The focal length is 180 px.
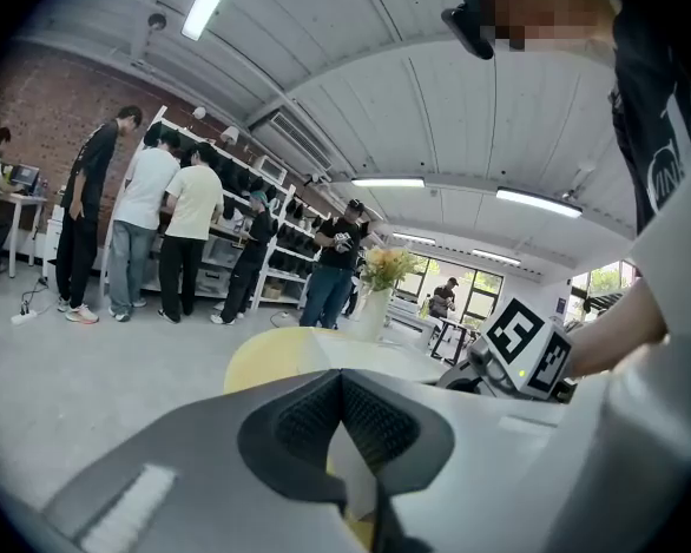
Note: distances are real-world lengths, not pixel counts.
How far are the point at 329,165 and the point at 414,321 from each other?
3.086 meters

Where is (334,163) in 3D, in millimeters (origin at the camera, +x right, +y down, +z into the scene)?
(-216, -2279, 3239)

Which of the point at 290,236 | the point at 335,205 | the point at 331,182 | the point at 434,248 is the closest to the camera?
the point at 290,236

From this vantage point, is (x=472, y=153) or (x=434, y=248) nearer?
(x=472, y=153)

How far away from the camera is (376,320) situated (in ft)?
1.680

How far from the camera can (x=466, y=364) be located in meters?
0.180

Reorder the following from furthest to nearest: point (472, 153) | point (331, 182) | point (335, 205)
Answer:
point (335, 205)
point (331, 182)
point (472, 153)

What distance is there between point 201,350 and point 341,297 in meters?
1.561

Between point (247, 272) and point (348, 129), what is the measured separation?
2.516m

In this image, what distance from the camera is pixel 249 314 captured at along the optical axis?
92.76 inches

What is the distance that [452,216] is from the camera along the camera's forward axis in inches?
150.18

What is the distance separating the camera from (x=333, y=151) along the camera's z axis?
256.2 cm

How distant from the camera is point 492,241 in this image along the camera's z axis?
374.3 centimetres

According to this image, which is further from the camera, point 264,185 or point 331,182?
point 331,182

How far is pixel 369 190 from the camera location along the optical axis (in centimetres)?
402.8

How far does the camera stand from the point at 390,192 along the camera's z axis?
12.566 ft

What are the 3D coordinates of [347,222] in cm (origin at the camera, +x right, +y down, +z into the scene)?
(2.2, -66.2, 211.5)

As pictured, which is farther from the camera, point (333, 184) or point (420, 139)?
point (333, 184)

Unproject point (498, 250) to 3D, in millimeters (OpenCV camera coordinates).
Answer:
(4292, -767, 4115)

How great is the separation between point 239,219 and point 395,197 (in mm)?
3388

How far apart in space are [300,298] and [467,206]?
398.3cm

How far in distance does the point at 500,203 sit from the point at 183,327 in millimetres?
4958

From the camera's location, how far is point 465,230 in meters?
4.129
